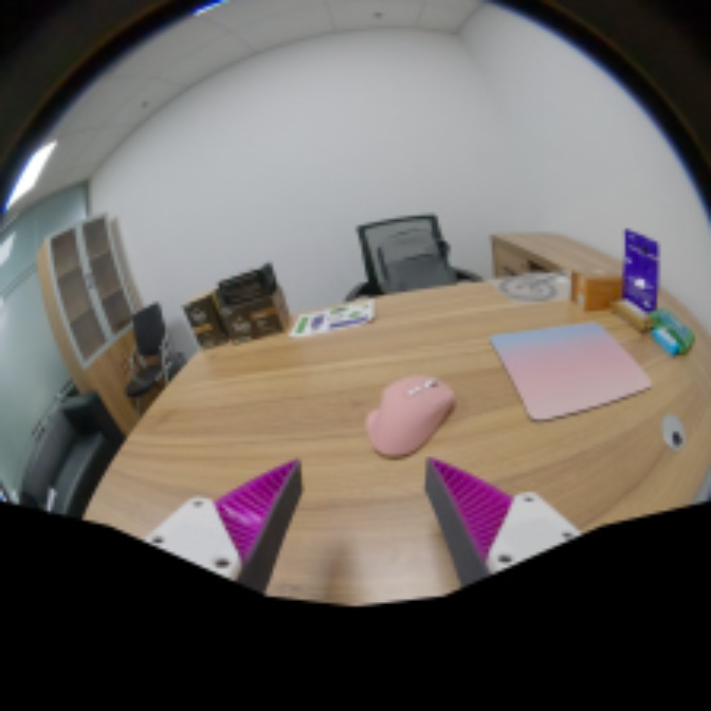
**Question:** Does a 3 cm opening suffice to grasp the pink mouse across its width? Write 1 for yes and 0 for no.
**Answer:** 0

